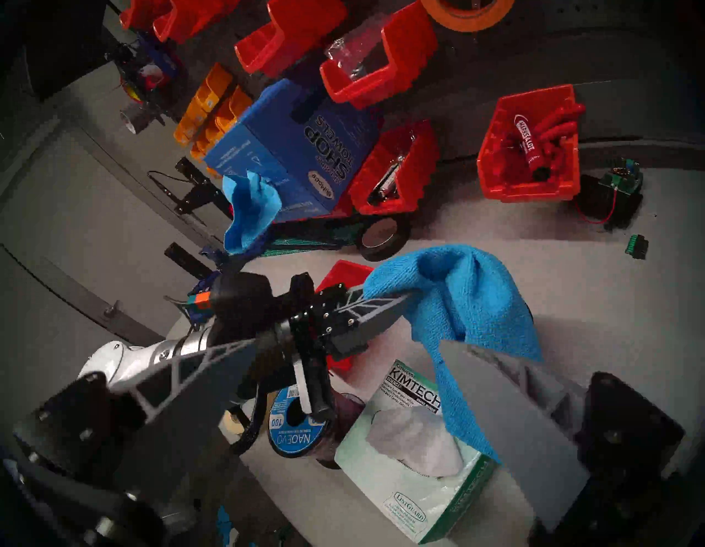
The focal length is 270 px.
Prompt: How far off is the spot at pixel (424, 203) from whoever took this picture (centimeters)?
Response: 55.5 centimeters.

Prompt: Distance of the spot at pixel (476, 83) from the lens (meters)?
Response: 0.358 meters.

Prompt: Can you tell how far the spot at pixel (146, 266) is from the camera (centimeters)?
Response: 206.6 centimeters.

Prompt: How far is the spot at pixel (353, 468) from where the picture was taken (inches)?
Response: 9.3 inches.

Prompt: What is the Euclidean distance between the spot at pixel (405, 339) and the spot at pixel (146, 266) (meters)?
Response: 2.444 meters.

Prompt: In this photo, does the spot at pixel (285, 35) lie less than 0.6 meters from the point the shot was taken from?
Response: Yes.

